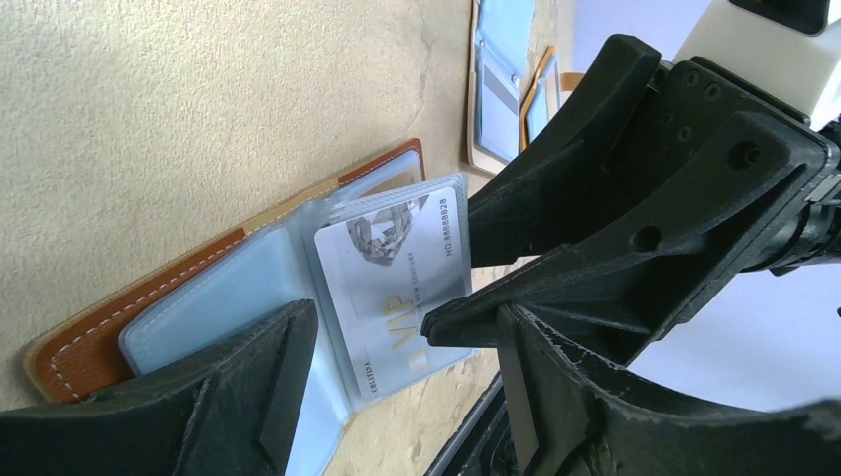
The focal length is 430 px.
toward the card holder @ (89, 342), the camera-relative depth direction for the silver card @ (397, 288): closer
Which way the silver card @ (397, 288) moves to reach the card holder @ (89, 342), left or right in the image: left.
